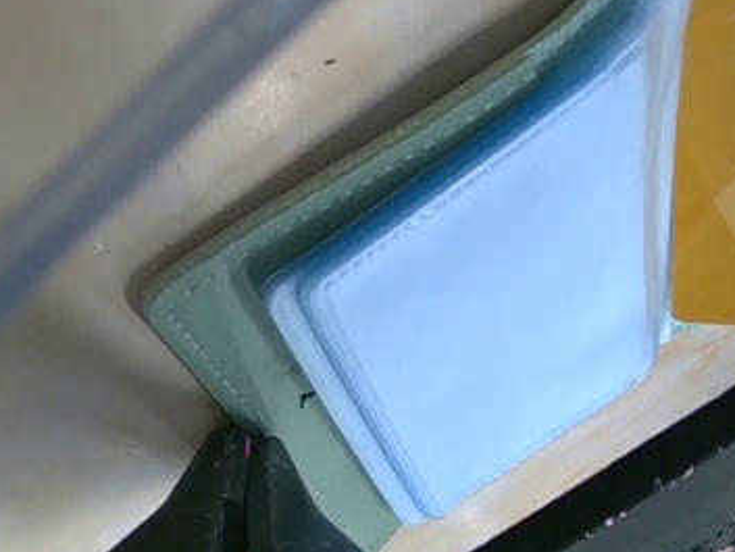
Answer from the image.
Operator: Is the surface at <113, 278> more remote from the camera than the surface at <338, 498>?
Robot: no
Operator: Please tell me the depth of the surface at <477, 467> as seen from the camera.
Robot: 17.3 centimeters
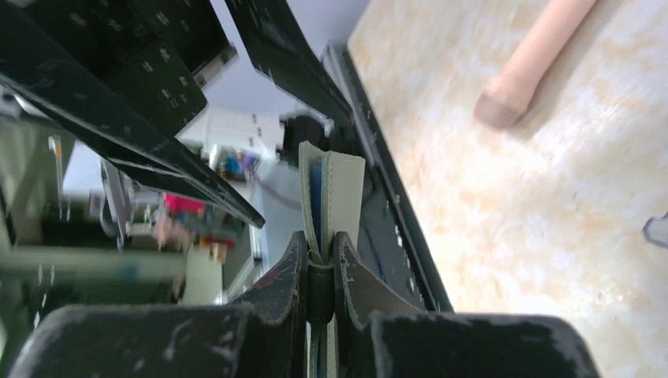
Operator: Is the surface at <459, 139> more remote from the camera than the surface at <545, 131>?
Robot: yes
Operator: Please tell me the depth of the surface at <276, 194> as seen from the camera.
Robot: 92.2 centimeters
